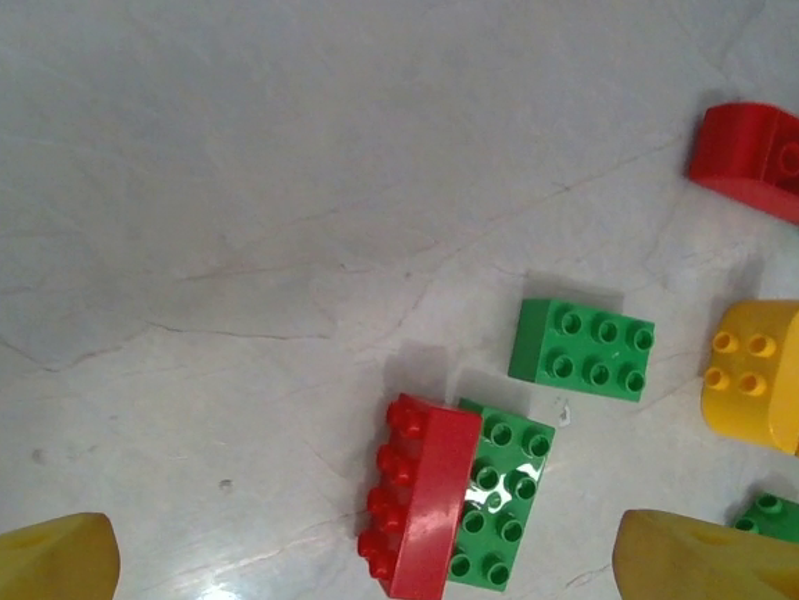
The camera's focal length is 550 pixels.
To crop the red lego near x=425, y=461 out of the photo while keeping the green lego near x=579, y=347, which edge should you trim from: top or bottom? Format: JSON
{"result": "bottom"}
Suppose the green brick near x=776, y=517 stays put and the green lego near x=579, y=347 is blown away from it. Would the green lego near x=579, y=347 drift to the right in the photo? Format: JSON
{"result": "no"}
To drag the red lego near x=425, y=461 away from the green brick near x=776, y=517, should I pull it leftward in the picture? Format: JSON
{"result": "yes"}
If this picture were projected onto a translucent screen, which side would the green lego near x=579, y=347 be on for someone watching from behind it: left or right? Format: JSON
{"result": "left"}
